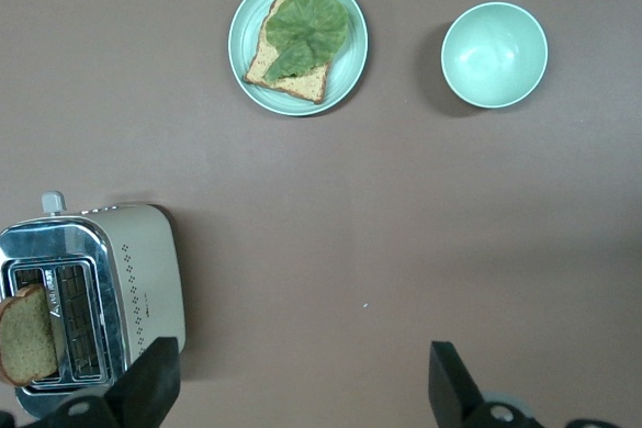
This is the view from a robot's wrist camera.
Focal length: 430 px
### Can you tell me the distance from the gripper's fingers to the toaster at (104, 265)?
I'd put it at 41.0 centimeters.

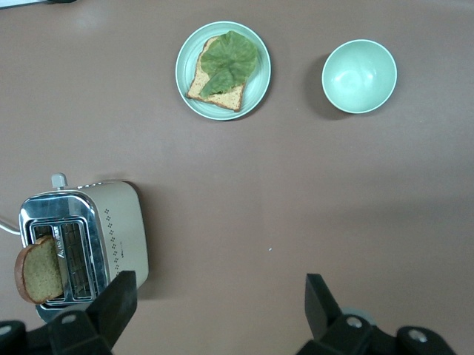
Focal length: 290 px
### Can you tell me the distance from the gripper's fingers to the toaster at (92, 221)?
I'd put it at 40.2 centimeters.

